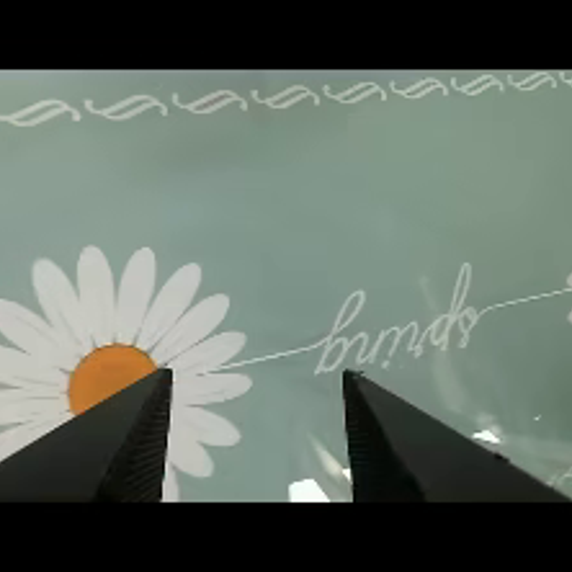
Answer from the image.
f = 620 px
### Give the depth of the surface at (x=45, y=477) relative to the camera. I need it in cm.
7.2 centimeters

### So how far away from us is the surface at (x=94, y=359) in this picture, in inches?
9.8 inches

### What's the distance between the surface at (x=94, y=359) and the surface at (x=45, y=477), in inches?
7.3 inches

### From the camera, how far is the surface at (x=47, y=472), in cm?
7.3 centimeters

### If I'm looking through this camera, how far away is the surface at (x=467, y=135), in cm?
30.9 centimeters

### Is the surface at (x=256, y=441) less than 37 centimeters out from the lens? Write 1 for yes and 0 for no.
1

